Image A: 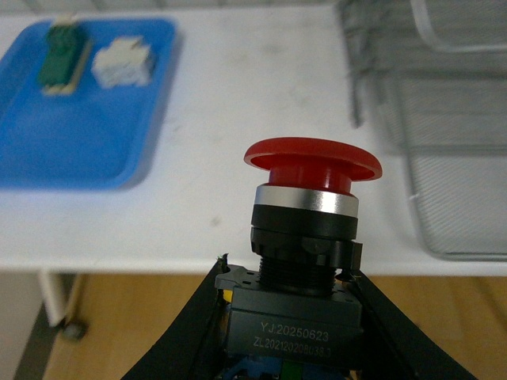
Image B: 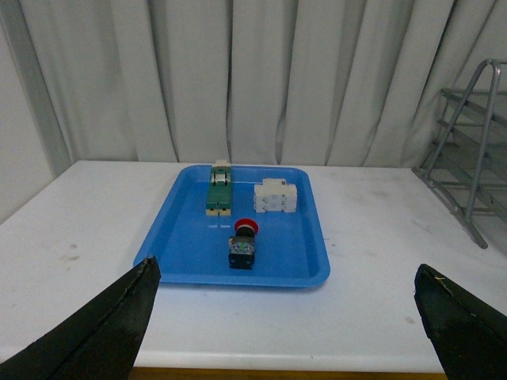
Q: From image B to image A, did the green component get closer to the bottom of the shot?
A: no
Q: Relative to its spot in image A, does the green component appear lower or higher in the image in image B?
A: lower
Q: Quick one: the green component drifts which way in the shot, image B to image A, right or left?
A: left
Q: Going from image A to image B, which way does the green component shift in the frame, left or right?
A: right
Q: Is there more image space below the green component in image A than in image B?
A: yes
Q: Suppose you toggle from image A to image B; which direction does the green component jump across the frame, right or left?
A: right
